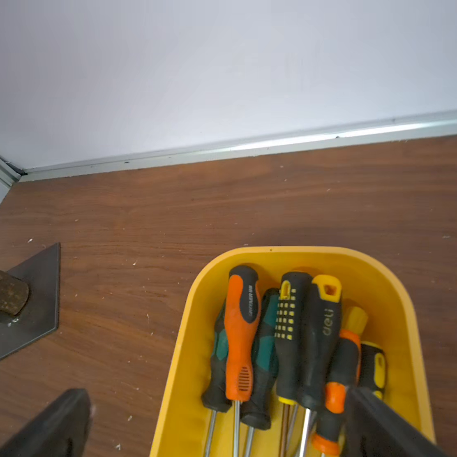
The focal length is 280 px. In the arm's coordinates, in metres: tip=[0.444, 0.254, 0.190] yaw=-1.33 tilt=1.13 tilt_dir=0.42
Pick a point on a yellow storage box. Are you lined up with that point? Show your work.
Yellow storage box: at (374, 290)
Where the gripper would land if lowered straight down: (283, 442)
Gap right in the picture ≈ 0.088 m
Gap up in the picture ≈ 0.090 m
Picture right, in the arm's axes = (cos(yaw), sin(yaw)) = (cos(-1.33), sin(-1.33)) = (0.238, -0.971)
Picture up, in the arm's axes = (-sin(yaw), cos(yaw)) = (0.971, 0.238)
Move = gap right * picture right + gap up * picture up = 0.088 * (0.238, -0.971) + 0.090 * (0.971, 0.238) = (0.108, -0.064) m
Target = tip + move = (0.444, 0.254) + (0.108, -0.064) = (0.552, 0.190) m
Length of the move = sqrt(0.108^2 + (-0.064)^2) = 0.126 m
Lined up (within 0.02 m)? 0.126 >= 0.02, so no
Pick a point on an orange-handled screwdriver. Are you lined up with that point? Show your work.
Orange-handled screwdriver: at (243, 300)
Where the gripper would land if lowered straight down: (283, 442)
Gap right in the picture ≈ -0.012 m
Gap up in the picture ≈ 0.090 m
Picture right, in the arm's axes = (cos(yaw), sin(yaw)) = (cos(-1.33), sin(-1.33)) = (0.238, -0.971)
Picture up, in the arm's axes = (-sin(yaw), cos(yaw)) = (0.971, 0.238)
Move = gap right * picture right + gap up * picture up = -0.012 * (0.238, -0.971) + 0.090 * (0.971, 0.238) = (0.085, 0.033) m
Target = tip + move = (0.444, 0.254) + (0.085, 0.033) = (0.529, 0.287) m
Length of the move = sqrt(0.085^2 + 0.033^2) = 0.091 m
Lined up (within 0.02 m)? 0.091 >= 0.02, so no
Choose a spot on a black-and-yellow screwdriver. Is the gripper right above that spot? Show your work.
Black-and-yellow screwdriver: at (295, 281)
Where the gripper would land if lowered straight down: (283, 442)
Gap right in the picture ≈ 0.031 m
Gap up in the picture ≈ 0.097 m
Picture right, in the arm's axes = (cos(yaw), sin(yaw)) = (cos(-1.33), sin(-1.33)) = (0.238, -0.971)
Picture up, in the arm's axes = (-sin(yaw), cos(yaw)) = (0.971, 0.238)
Move = gap right * picture right + gap up * picture up = 0.031 * (0.238, -0.971) + 0.097 * (0.971, 0.238) = (0.102, -0.007) m
Target = tip + move = (0.444, 0.254) + (0.102, -0.007) = (0.546, 0.247) m
Length of the move = sqrt(0.102^2 + (-0.007)^2) = 0.102 m
Lined up (within 0.02 m)? 0.102 >= 0.02, so no
